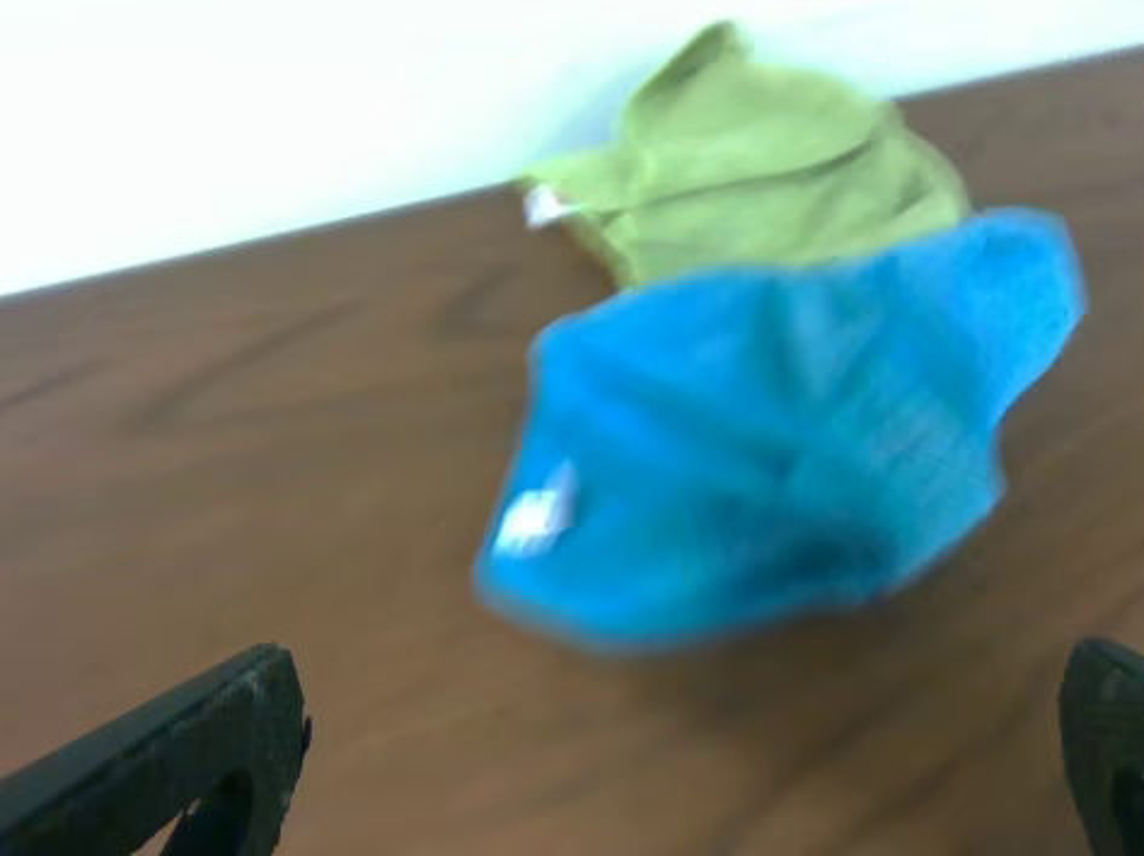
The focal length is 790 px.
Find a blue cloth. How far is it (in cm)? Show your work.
Location: (765, 412)
Endpoints: (741, 266), (817, 608)
Apparent span = √((817 − 741)² + (608 − 266)²) = 350 px
Real span ≈ 13.0 cm
Depth = focal length × real span / apparent span = 790 × 13.0 / 350 = 29.3 cm
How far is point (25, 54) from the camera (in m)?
0.322
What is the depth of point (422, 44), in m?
0.358
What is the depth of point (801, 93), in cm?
35.2
